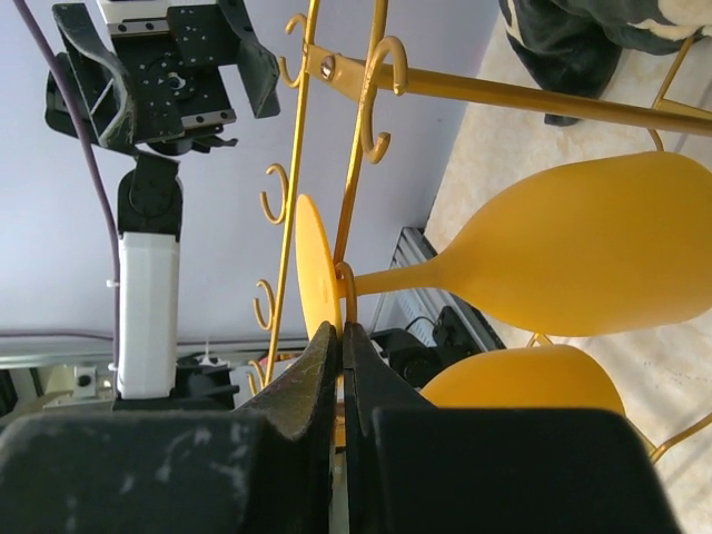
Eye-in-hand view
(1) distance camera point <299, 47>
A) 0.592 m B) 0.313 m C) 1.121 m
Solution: A
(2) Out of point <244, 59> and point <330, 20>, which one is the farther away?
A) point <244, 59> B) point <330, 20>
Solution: B
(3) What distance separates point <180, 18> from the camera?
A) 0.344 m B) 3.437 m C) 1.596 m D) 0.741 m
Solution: A
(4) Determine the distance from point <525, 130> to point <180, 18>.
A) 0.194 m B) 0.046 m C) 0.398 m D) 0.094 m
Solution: C
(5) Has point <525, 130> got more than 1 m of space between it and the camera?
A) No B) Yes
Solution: A
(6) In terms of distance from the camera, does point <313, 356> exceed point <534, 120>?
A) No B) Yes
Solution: A
